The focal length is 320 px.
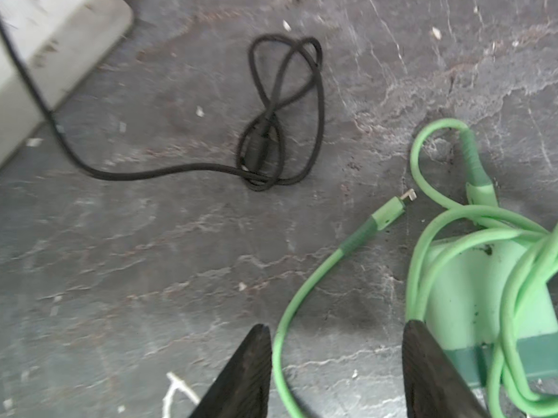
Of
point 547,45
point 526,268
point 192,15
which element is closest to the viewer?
point 526,268

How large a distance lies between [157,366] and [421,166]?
5.59 inches

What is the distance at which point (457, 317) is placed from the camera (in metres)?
0.10

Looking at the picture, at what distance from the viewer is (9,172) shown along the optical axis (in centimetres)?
18.4

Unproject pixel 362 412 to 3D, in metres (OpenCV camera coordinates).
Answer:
(0.036, 0.077, 0.137)

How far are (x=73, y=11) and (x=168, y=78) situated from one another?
1.66 inches

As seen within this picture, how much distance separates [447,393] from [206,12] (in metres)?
0.18

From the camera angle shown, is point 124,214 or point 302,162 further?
point 124,214

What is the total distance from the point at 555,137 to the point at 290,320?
13.8 centimetres

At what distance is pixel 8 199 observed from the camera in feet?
0.60

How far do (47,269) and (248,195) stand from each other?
0.330 feet

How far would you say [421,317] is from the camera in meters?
0.10

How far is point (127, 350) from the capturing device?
165 mm

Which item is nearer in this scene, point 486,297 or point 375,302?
point 486,297

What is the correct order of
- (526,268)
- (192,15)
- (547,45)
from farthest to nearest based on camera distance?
(192,15), (547,45), (526,268)

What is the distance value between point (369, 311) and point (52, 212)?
156 millimetres

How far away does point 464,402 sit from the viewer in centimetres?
6.4

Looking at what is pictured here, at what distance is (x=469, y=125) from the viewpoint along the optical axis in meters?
0.13

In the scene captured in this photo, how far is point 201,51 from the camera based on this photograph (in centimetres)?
16.0

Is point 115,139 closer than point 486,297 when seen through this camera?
No

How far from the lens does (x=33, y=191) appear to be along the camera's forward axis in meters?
0.18

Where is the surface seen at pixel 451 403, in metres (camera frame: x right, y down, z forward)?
(0.035, 0.036, 0.064)

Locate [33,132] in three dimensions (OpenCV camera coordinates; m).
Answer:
(-0.120, -0.038, 0.182)
